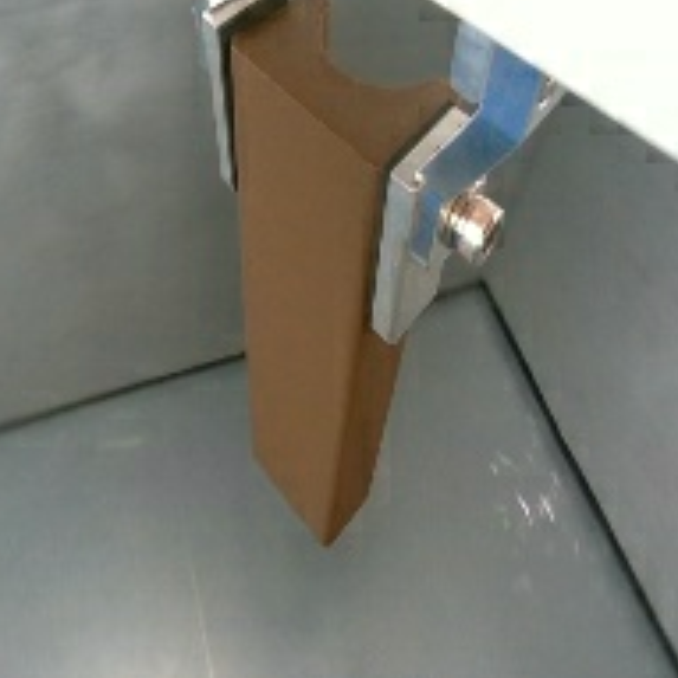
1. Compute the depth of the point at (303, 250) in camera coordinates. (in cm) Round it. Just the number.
14
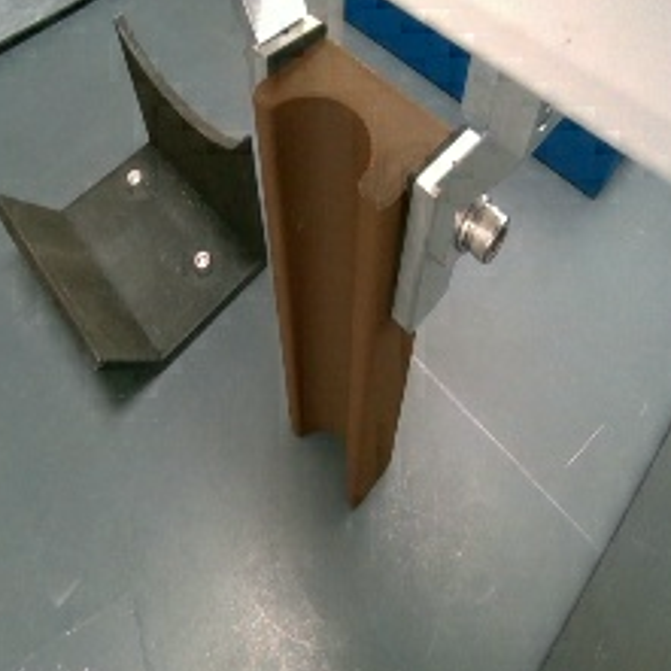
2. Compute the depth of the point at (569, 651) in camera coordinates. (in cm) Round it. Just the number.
20
